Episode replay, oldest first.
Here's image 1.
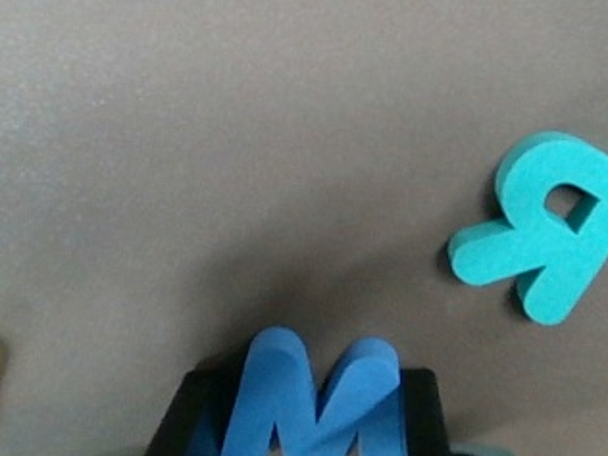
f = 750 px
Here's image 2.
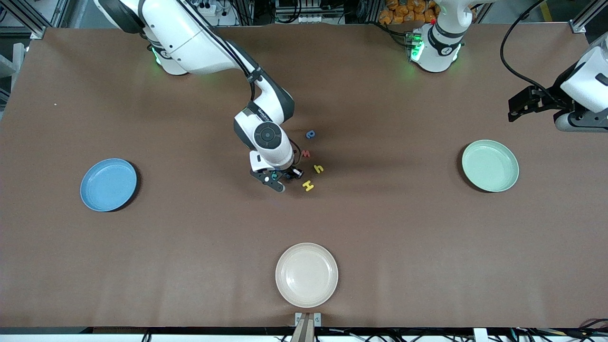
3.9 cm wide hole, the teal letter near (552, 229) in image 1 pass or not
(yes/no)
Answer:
yes
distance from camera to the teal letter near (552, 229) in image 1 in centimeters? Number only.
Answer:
14.0
